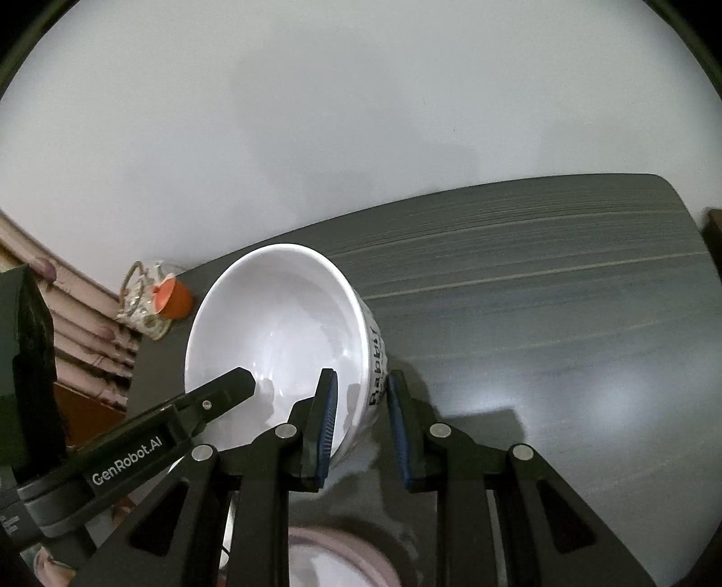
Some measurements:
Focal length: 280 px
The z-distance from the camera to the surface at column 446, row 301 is 0.259 metres.
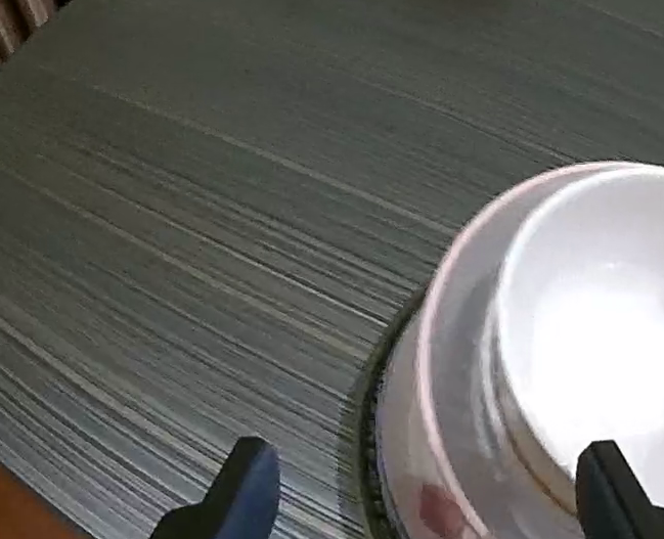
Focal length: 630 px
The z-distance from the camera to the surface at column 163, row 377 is 0.256 metres.
